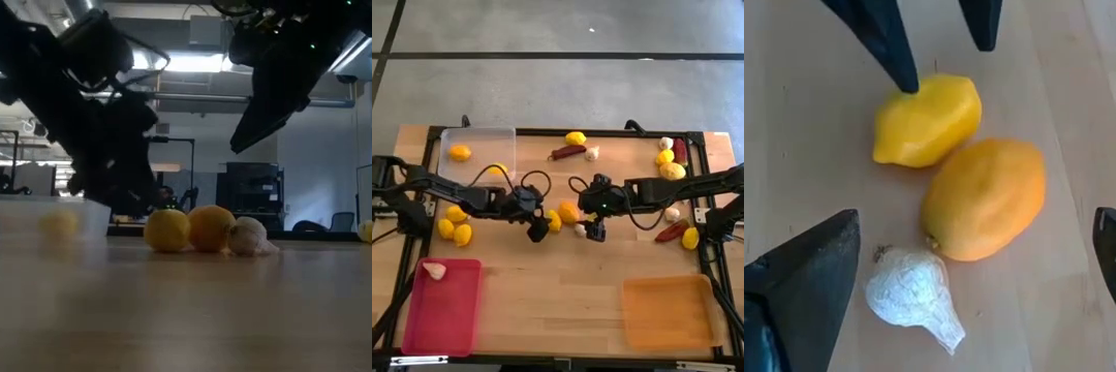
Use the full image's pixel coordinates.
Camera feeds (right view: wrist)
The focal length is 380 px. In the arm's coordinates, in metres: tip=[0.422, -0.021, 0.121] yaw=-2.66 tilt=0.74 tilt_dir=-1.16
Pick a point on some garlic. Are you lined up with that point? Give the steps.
Garlic: at (910, 293)
Where the gripper would land, going straight down: (947, 265)
Gap right in the image ~ -0.018 m
Gap up in the image ~ -0.014 m
Image right, in the arm's axes = (cos(yaw), sin(yaw)) = (cos(-2.66), sin(-2.66)) = (-0.886, -0.463)
Image up, in the arm's axes = (-sin(yaw), cos(yaw)) = (0.463, -0.886)
Move = gap right * image right + gap up * image up = -0.018 * (-0.886, -0.463) + (-0.014) * (0.463, -0.886) = (0.009, 0.021) m
New position = tip + move = (0.422, -0.021) + (0.009, 0.021) = (0.431, 0.000) m
Length of the move = sqrt(0.009**2 + 0.021**2) = 0.023 m
Lined up (within 0.02 m)? 0.023 >= 0.02, so no
